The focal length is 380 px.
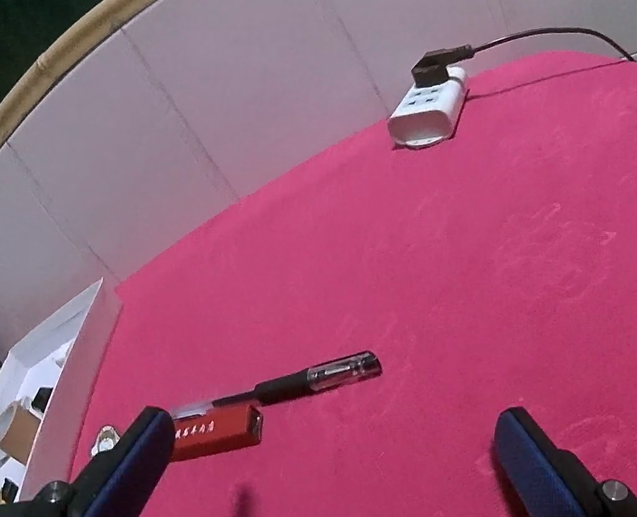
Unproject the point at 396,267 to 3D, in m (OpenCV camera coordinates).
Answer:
(0.043, 0.005, 0.209)

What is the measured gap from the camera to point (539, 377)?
0.120 m

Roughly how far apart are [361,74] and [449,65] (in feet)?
0.305

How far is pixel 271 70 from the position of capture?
0.363 metres

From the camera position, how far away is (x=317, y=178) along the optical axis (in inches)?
14.08

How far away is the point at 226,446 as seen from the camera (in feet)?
0.539

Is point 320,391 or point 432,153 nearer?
point 320,391

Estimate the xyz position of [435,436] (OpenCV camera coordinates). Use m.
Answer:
(0.043, 0.065, 0.126)

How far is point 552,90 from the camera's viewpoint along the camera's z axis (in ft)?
0.899

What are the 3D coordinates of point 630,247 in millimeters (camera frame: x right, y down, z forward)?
(141, -9, 133)

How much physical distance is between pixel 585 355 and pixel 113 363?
345 mm

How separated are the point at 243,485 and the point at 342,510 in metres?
0.052

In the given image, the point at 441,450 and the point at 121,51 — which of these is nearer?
the point at 441,450

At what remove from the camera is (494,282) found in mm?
165

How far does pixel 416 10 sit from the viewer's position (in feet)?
1.134

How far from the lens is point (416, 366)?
15.4cm

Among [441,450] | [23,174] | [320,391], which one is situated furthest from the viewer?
[23,174]

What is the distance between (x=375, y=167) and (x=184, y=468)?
0.263 metres

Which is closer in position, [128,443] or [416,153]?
[128,443]

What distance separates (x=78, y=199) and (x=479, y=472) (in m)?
0.466

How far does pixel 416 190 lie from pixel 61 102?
1.257 feet

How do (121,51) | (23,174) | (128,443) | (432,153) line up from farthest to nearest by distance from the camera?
(23,174), (121,51), (432,153), (128,443)

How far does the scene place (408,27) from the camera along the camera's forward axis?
35.5 cm
